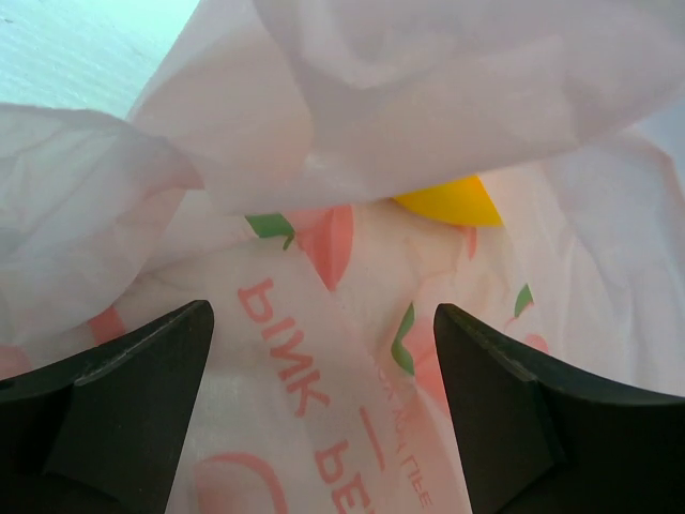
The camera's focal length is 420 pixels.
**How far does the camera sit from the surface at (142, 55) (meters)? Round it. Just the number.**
0.16

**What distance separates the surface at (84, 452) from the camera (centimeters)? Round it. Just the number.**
8

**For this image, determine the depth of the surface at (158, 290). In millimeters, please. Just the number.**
161

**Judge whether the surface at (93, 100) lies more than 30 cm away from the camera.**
No

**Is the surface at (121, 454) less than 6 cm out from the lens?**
No

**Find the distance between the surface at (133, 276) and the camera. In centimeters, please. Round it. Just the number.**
15

